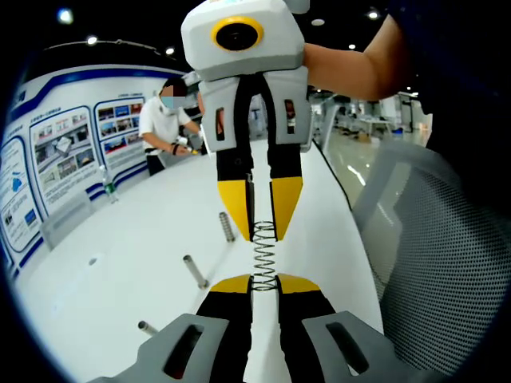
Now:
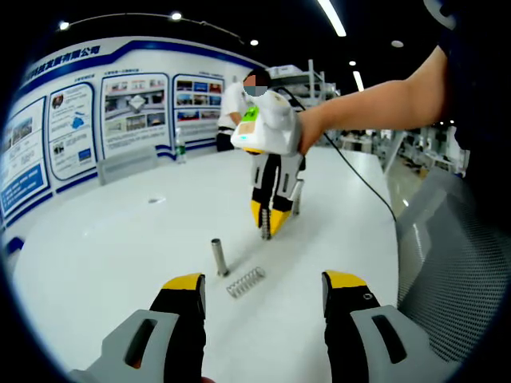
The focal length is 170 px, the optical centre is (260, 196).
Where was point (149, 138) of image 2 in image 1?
[83, 180]
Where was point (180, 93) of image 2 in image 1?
[103, 123]
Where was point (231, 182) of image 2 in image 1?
[161, 214]
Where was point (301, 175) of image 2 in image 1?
hidden
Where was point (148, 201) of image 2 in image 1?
[89, 263]
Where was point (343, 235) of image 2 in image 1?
[294, 253]
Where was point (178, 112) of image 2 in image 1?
[104, 144]
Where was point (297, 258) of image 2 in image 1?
hidden
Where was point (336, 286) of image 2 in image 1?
on the gripper
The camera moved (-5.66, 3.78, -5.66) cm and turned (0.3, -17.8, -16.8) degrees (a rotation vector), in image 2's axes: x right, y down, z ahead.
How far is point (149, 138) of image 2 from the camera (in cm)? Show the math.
Match in image 1: (83, 180)
Lens distortion: too large to triangulate
Depth by eye ≈ 169.2 cm
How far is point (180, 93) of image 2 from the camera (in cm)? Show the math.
Match in image 1: (103, 123)
Lens distortion: too large to triangulate
Depth by eye ≈ 181.4 cm
